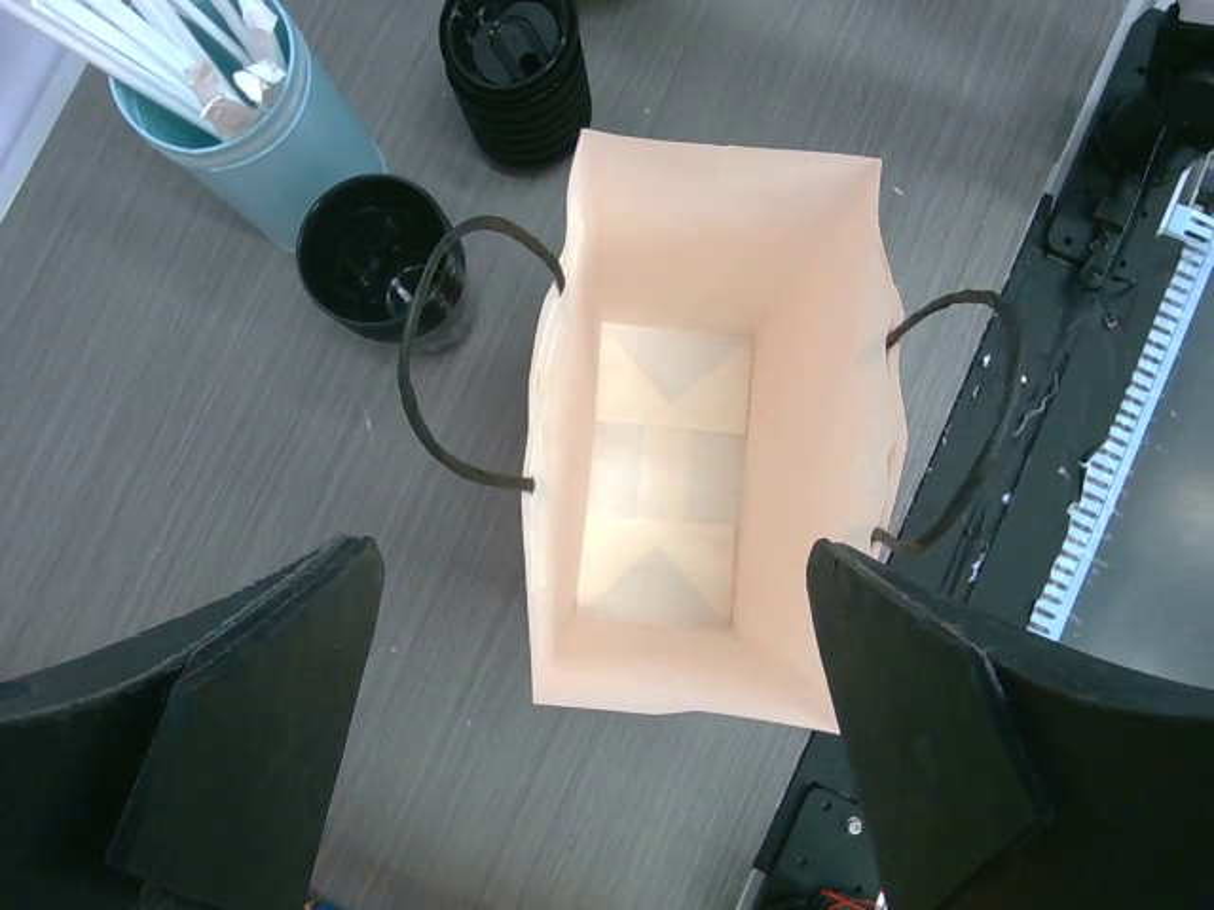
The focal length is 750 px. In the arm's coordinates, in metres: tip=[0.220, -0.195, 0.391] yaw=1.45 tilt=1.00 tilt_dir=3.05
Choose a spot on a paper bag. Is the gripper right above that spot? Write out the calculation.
Paper bag: pixel (835, 380)
Going straight down, the gripper lands at: (626, 548)
Error right in the image ≈ 0.091 m
Error up in the image ≈ 0.070 m
Image right, in the arm's axes = (cos(yaw), sin(yaw)) = (cos(1.45), sin(1.45)) = (0.121, 0.993)
Image up, in the arm's axes = (-sin(yaw), cos(yaw)) = (-0.993, 0.121)
Move = error right * image right + error up * image up = 0.091 * (0.121, 0.993) + 0.070 * (-0.993, 0.121) = (-0.058, 0.099) m
Goal = tip + move = (0.220, -0.195) + (-0.058, 0.099) = (0.162, -0.096) m
Distance to move = sqrt((-0.058)^2 + 0.099^2) = 0.115 m
Lined up (within 0.02 m)? 0.115 >= 0.02, so no
